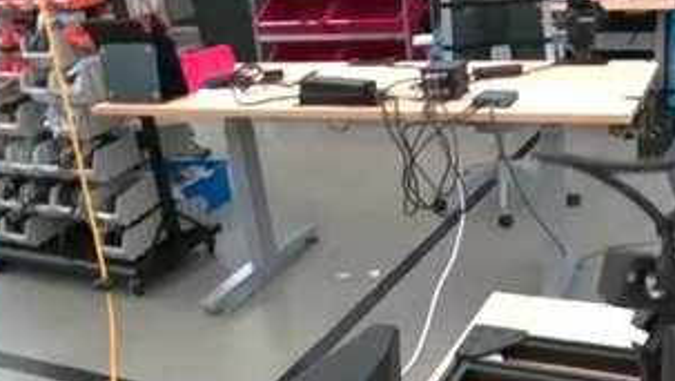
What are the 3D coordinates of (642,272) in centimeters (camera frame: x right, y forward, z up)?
(16.5, 36.8, -4.4)

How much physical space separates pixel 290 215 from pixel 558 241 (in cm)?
154.0

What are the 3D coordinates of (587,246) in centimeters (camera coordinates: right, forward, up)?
(102.4, 284.1, -22.6)

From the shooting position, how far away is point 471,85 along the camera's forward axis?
2.260m

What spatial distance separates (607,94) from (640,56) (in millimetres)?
2520

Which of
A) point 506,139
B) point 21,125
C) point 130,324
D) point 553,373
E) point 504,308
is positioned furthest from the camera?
point 506,139

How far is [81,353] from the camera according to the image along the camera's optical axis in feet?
8.715

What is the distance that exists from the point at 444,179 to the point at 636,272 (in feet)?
10.088

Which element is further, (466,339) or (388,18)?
(388,18)

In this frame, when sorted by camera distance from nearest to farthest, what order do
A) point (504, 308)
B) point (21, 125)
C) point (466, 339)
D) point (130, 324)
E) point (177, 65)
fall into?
point (466, 339)
point (504, 308)
point (177, 65)
point (130, 324)
point (21, 125)

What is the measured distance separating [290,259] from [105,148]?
0.836 m

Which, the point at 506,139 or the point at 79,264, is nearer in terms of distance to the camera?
the point at 79,264

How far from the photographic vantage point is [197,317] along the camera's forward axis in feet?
9.160

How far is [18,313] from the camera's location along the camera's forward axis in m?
3.009

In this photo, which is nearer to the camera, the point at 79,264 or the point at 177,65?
the point at 177,65

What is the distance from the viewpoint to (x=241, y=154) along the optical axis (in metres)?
2.899

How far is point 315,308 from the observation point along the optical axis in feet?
8.936

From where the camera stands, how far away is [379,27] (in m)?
5.049

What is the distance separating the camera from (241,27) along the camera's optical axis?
5.756 m

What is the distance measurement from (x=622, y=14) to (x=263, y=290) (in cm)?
282.8

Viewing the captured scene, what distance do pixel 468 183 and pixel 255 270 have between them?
1173 mm

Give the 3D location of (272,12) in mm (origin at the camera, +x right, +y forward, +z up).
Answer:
(-442, 5549, 1298)

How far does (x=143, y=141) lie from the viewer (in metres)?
3.011
